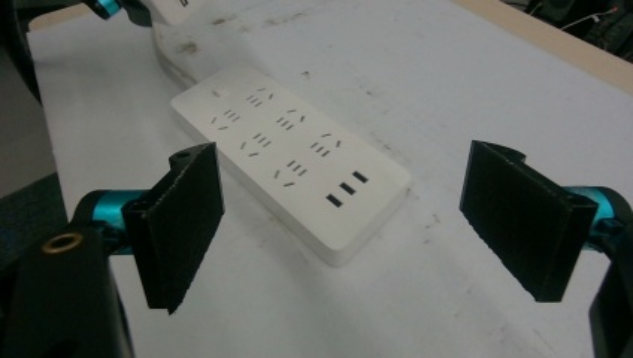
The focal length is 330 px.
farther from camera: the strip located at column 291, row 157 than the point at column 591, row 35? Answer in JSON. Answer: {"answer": false}
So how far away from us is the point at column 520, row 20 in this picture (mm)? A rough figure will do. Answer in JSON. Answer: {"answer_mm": 419}
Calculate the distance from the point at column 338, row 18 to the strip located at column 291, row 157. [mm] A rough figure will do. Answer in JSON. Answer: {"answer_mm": 263}
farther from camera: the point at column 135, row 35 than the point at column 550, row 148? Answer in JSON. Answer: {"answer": true}
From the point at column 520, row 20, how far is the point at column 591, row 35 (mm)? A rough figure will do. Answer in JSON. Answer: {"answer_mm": 1246}
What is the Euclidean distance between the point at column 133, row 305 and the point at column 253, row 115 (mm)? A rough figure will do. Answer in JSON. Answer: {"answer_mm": 170}
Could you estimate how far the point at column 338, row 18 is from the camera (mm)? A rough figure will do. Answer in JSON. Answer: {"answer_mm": 425}
